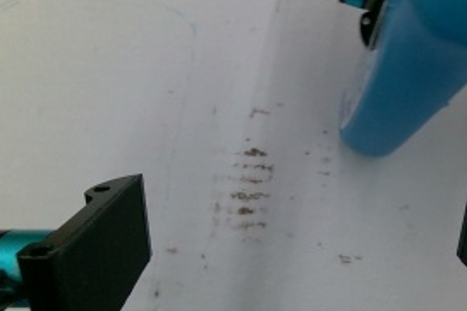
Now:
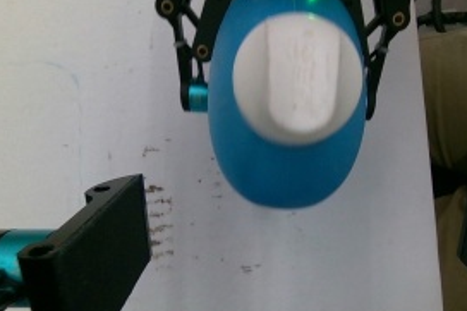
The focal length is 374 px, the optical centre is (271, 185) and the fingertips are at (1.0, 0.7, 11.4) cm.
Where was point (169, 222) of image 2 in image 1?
[266, 191]
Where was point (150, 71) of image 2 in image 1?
[272, 33]
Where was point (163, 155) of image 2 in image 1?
[272, 119]
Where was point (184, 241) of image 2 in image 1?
[280, 215]
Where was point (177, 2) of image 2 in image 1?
out of view
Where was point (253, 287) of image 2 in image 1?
[350, 282]
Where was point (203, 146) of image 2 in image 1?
[317, 117]
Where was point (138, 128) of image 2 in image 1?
[250, 86]
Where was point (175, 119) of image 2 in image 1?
[291, 85]
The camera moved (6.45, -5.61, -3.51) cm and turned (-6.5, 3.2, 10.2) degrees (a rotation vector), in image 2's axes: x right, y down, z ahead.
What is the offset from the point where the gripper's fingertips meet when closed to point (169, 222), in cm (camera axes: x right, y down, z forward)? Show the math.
In image 1: (266, 191)
Lens distortion: small
Without the rotation = (266, 191) rotated by (6.5, -3.2, -10.2) degrees = (242, 151)
Disparity in x = 242 - 169 = 73 px
Pixels from centre = 242 - 271 = -29 px
Depth = (focal length * move right - pixels from centre * move ahead) / disparity = (374 * 6.45 - (-29) * (-3.51)) / 73 = (2412.3 - 101.79) / 73 = 2310.51 / 73 = 31.7 cm
Right of the camera = (x - centre x) * depth / focal length = (169 - 271) * 31.7 / 374 = -8.6 cm
Down from the camera = (y - centre y) * depth / focal length = (222 - 185) * 31.7 / 374 = 3.1 cm
From the fingertips = (right, down, depth) - fingertips = (-8.6, 3.1, 31.7) - (1.0, 0.7, 11.4) = (-9.6, 2.4, 20.3) cm
If I closed now, would that point be between the fingertips? no
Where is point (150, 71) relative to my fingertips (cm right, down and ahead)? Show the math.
In image 1: (272, 33)
Lens distortion: small
Without the rotation = (272, 33) rotated by (6.5, -3.2, -10.2) degrees = (218, -15)
Disparity in y = -15 - 71 = -86 px
Pixels from centre = -15 - 185 = -200 px
Depth = (focal length * move down - pixels from centre * move ahead) / disparity = (374 * (-5.61) - (-200) * (-3.51)) / (-86) = (-2098.14 - 702) / (-86) = -2800.14 / (-86) = 32.6 cm
Right of the camera = (x - centre x) * depth / focal length = (150 - 271) * 32.6 / 374 = -10.5 cm
Down from the camera = (y - centre y) * depth / focal length = (71 - 185) * 32.6 / 374 = -9.9 cm
From the fingertips = (right, down, depth) - fingertips = (-10.5, -9.9, 32.6) - (1.0, 0.7, 11.4) = (-11.5, -10.6, 21.2) cm
If I closed now, would that point be between the fingertips? no
